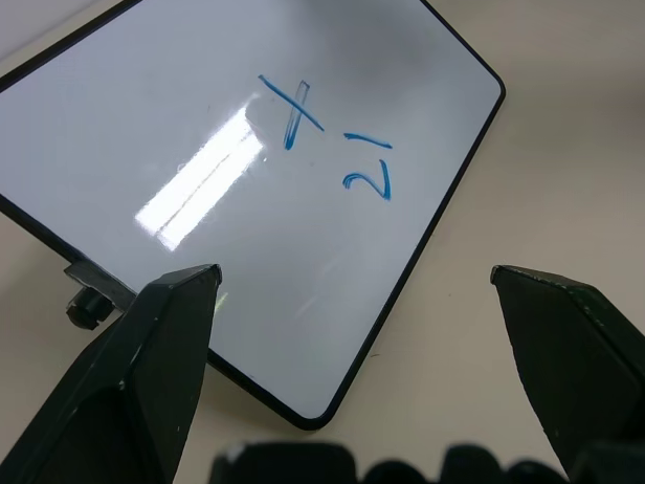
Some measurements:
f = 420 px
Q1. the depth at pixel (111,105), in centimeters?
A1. 17.5 centimeters.

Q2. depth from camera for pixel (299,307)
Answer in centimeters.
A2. 18.9 centimeters.

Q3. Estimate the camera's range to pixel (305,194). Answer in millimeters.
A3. 204 millimeters.

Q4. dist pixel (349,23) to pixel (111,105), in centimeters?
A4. 14.4 centimeters.

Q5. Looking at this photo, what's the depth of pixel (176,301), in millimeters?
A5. 76 millimeters.

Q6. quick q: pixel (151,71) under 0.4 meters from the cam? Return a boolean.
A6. True

